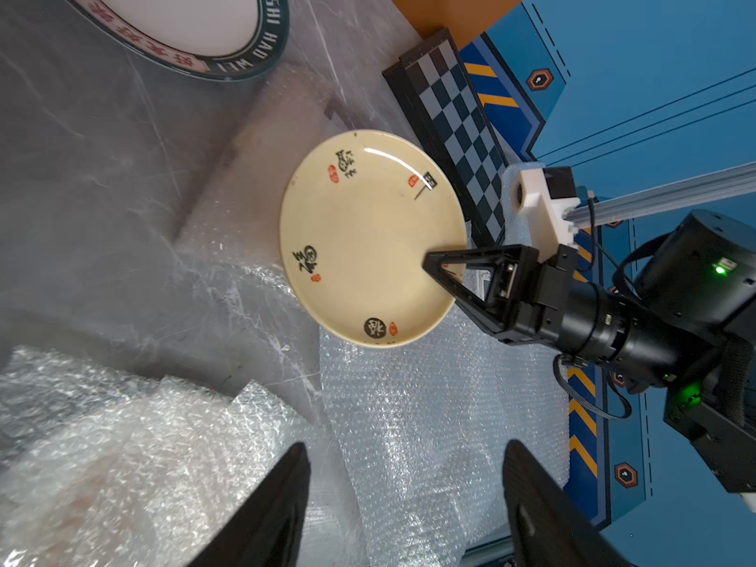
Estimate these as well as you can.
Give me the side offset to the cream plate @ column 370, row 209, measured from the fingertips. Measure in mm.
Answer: 31 millimeters left
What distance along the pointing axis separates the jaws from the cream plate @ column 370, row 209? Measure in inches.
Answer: 7.2 inches
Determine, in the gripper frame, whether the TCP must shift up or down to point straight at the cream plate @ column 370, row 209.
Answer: up
